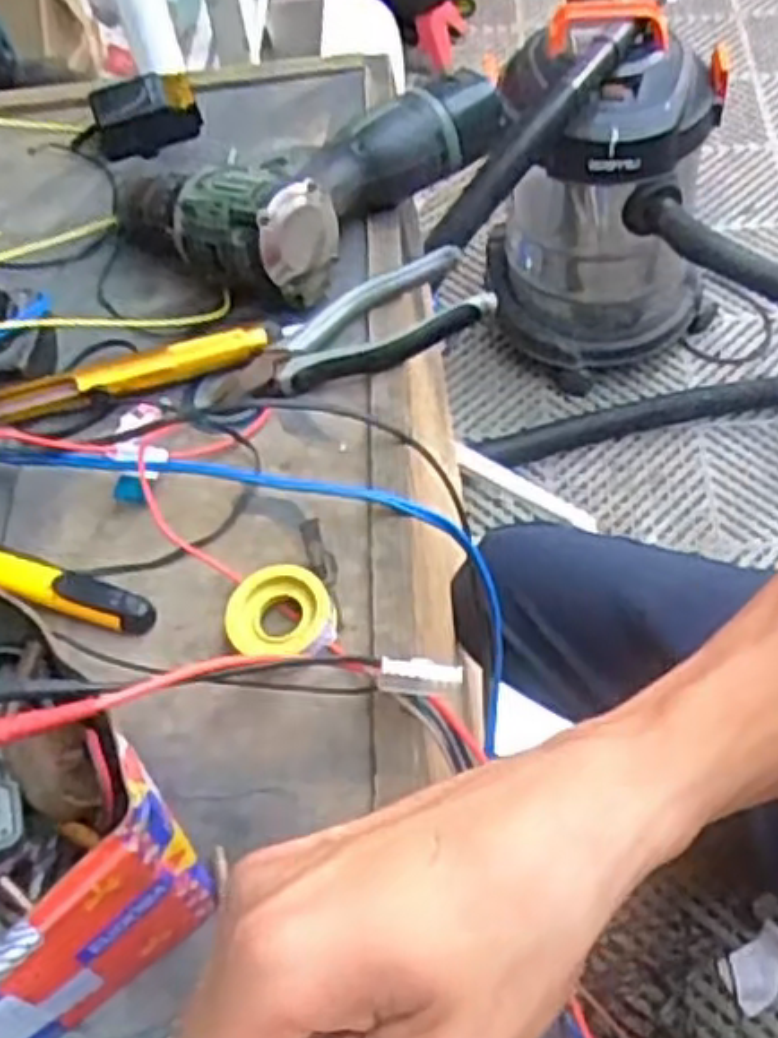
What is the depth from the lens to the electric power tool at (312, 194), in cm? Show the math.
Edge pixels: (119, 230), (504, 105)
Actual span across the view ≈ 23.9 cm
Span in pixels = √((504 - 119)² + (230 - 105)²) = 405 px
Focal length ≈ 1120 px
Distance = focal length · actual span / span in pixels = 1120 · 23.9 / 405 = 66.1 cm
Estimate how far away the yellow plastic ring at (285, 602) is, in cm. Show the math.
Edge pixels: (224, 610), (336, 610)
Actual span across the view ≈ 5.0 cm
Span in pixels = 336 - 224 = 112 px
Distance = focal length · actual span / span in pixels = 1120 · 5.0 / 112 = 50.0 cm
